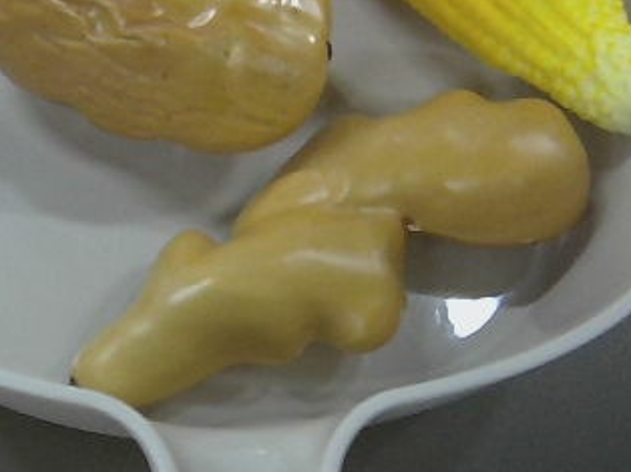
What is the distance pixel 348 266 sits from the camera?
20.4cm

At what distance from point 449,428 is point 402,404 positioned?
0.050 m

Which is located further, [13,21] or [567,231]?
[567,231]

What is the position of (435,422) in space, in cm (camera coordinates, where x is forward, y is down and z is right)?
(23.3, 4.6, 2.9)

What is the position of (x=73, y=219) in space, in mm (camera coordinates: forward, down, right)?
(231, -4, -61)

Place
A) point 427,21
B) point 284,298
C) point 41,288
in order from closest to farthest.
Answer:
point 284,298
point 41,288
point 427,21

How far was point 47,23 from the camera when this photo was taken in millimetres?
204

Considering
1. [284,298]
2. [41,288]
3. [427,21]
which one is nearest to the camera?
[284,298]

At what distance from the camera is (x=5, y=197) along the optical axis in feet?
0.754

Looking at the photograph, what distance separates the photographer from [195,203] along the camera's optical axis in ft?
0.779

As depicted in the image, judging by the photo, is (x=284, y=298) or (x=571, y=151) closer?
(x=284, y=298)

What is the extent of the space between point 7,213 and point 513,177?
4.81 inches

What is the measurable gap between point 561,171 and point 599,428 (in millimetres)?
66

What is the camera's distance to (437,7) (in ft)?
0.791

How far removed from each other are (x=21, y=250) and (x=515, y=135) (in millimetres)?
121

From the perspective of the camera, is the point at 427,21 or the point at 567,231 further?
the point at 427,21

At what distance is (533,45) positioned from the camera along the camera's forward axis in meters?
0.232

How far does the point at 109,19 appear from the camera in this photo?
0.665ft

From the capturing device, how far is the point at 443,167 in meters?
0.222

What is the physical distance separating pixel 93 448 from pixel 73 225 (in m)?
0.056

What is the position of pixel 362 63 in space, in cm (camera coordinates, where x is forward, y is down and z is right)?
(26.4, -4.7, 1.2)

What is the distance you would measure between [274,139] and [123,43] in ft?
0.141

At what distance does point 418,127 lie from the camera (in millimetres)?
226
